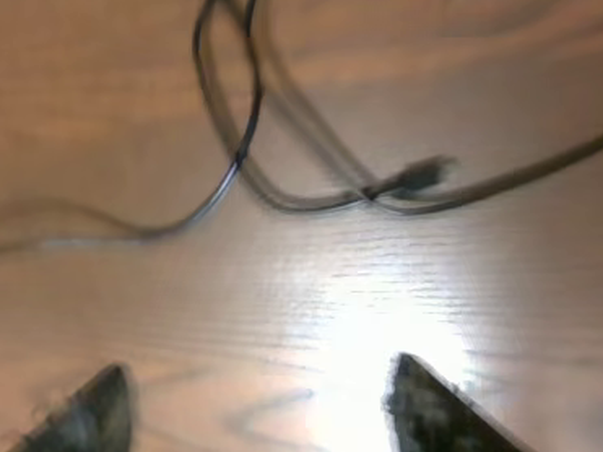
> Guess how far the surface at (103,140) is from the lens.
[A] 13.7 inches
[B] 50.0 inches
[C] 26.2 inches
A
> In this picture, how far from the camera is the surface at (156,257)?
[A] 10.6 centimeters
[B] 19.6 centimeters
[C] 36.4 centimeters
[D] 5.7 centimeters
C
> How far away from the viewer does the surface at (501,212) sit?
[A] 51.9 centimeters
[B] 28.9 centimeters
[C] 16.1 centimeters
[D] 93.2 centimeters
B
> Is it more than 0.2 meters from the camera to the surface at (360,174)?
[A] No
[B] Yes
B
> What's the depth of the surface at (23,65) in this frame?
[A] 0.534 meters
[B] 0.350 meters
B
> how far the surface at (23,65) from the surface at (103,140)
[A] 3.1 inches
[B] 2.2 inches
A
